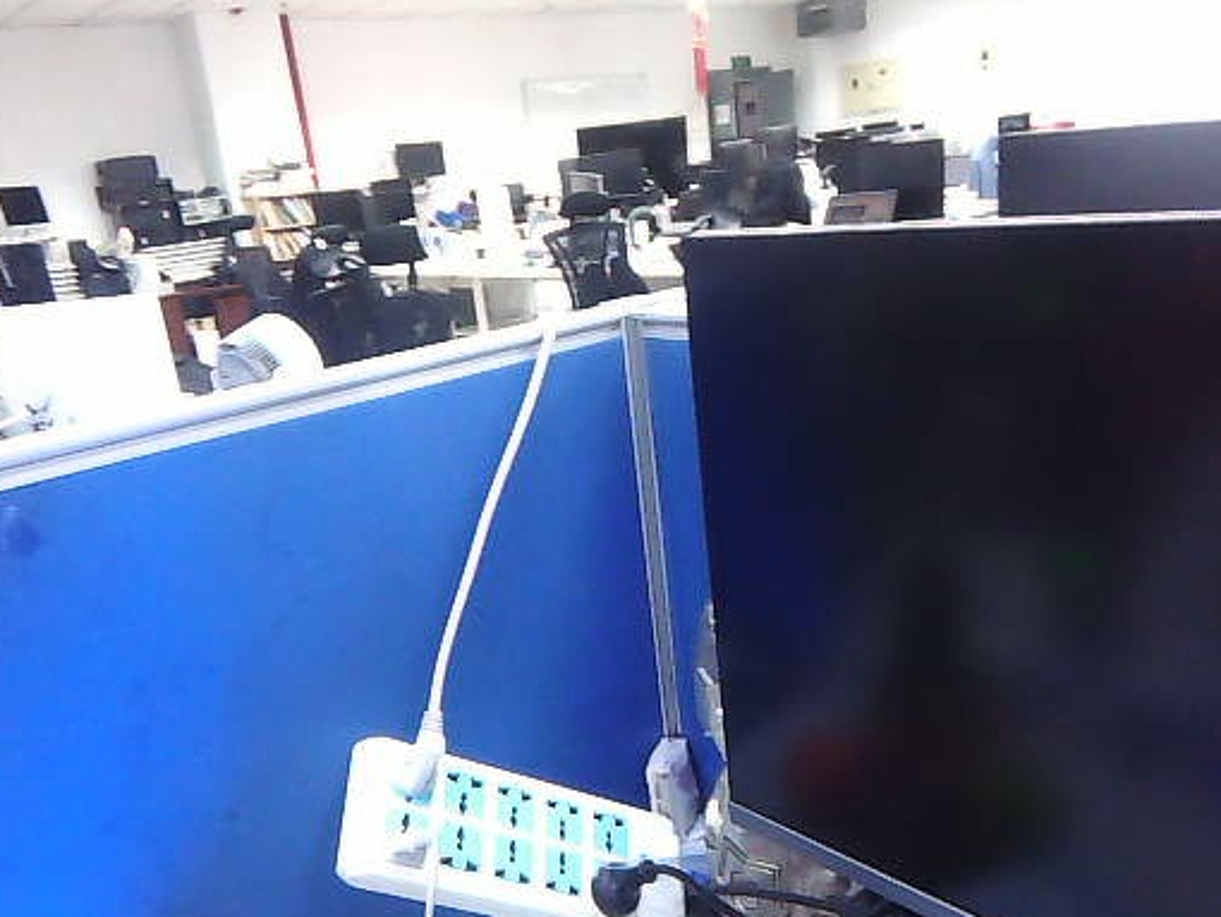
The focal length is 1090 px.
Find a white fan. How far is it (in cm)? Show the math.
Pixel: (266, 348)
Endpoints: (217, 356), (311, 339)
Size in pixels = √((311 - 217)² + (356 - 339)²) = 96 px
Real size ≈ 21.8 cm
Distance = focal length · real size / size in pixels = 1090 · 21.8 / 96 = 247.5 cm
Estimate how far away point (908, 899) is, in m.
0.604
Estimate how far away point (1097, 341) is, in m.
0.418
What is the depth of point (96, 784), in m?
0.662
